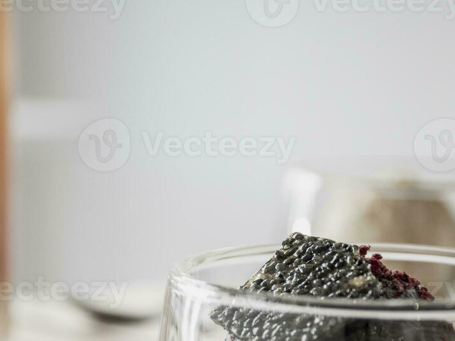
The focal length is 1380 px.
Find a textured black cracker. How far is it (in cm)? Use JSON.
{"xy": [301, 280], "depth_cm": 33.2}
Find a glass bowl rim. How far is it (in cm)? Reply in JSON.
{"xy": [372, 307], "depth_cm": 30.2}
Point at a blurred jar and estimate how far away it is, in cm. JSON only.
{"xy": [418, 206], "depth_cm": 51.5}
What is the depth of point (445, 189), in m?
0.512
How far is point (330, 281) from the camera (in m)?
0.328
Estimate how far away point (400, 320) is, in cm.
30.4
